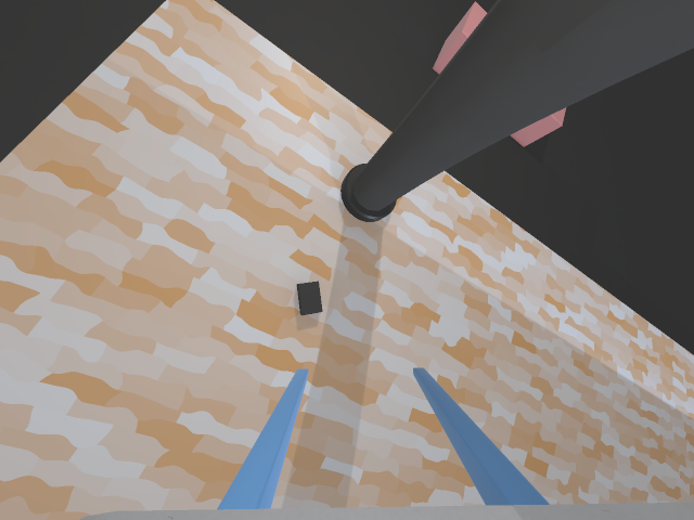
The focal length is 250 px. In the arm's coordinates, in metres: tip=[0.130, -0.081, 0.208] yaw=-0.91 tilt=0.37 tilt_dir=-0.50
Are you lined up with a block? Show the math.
Block: at (309, 298)
Where the gripper would land: (300, 330)
Gap right in the picture ≈ 0.008 m
Gap up in the picture ≈ 0.042 m
Picture right, in the arm's axes = (cos(yaw), sin(yaw)) = (cos(-0.91), sin(-0.91)) = (0.614, -0.790)
Picture up, in the arm's axes = (-sin(yaw), cos(yaw)) = (0.790, 0.614)
Move = gap right · picture right + gap up · picture up = 0.008 · (0.614, -0.790) + 0.042 · (0.790, 0.614) = (0.038, 0.019) m
New position = tip + move = (0.130, -0.081) + (0.038, 0.019) = (0.168, -0.062) m
Distance to move = √(0.038² + 0.019²) = 0.042 m
Lined up (within 0.02 m)? 0.042 ≥ 0.02, so no
